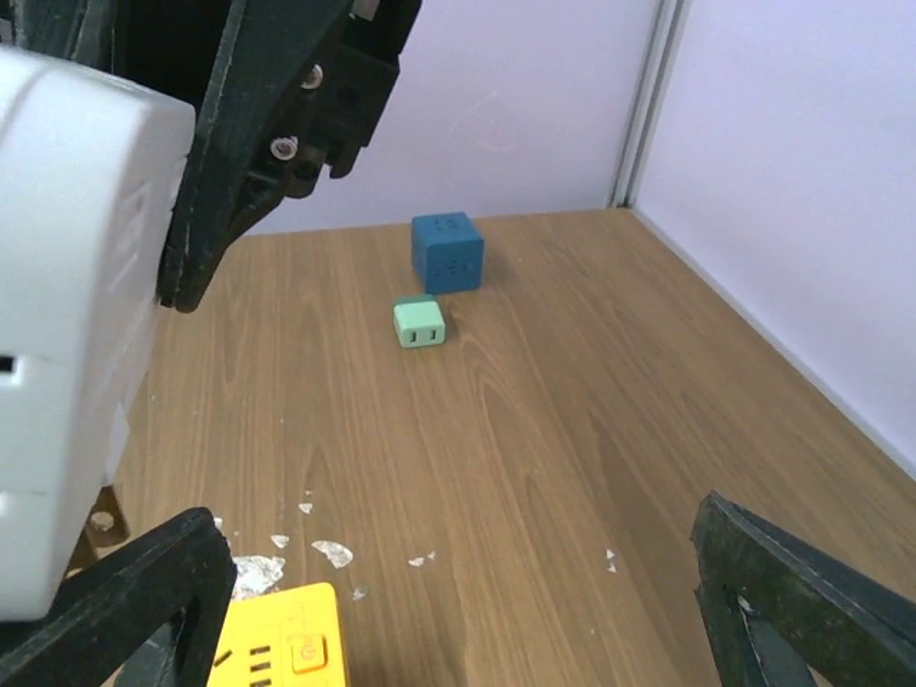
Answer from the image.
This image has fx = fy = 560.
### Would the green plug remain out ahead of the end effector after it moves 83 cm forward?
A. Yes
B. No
B

